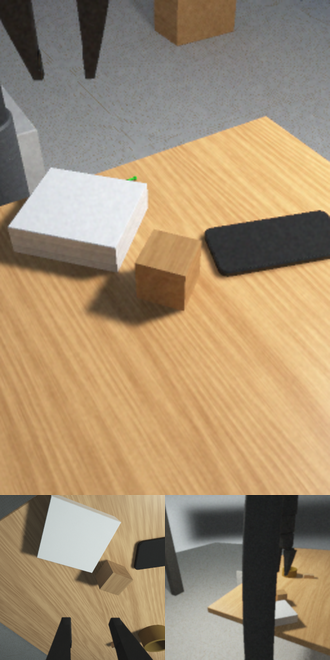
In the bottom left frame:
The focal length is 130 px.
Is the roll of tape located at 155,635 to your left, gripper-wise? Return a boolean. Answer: False
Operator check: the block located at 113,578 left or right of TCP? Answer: The block located at 113,578? right.
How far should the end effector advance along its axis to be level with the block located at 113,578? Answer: 5.4 in from the fingertips.
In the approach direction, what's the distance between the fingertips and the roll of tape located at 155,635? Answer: Approx. 5.9 in.
